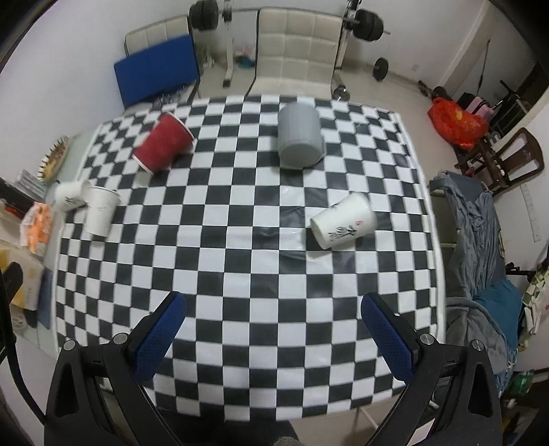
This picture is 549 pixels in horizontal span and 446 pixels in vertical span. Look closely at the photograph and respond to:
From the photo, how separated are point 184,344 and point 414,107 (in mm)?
2613

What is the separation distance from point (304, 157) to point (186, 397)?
1.599 feet

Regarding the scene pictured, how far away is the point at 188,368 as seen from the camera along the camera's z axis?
11.30 inches

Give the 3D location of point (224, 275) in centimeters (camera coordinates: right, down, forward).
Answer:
(-8.0, 7.0, 33.7)

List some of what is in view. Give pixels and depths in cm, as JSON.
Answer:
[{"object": "grey cup", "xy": [300, 137], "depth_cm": 32.8}, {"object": "red cup", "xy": [165, 146], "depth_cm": 34.4}, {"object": "white cup", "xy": [343, 220], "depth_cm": 30.7}]

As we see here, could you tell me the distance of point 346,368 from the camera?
297 mm

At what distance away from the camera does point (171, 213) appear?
0.364 m

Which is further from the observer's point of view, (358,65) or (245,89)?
(358,65)

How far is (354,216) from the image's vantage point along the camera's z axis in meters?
0.305

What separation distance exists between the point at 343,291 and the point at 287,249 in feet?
0.397

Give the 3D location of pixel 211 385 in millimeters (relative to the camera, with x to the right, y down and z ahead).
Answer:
(-103, 258, 281)

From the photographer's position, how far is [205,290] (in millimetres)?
329

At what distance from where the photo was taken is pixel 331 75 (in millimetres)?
868

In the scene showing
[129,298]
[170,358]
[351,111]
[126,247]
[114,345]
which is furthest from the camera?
[351,111]

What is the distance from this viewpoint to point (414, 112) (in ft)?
5.155

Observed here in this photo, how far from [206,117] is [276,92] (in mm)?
654

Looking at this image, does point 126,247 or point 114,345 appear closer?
point 114,345

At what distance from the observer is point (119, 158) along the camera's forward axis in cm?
39.9
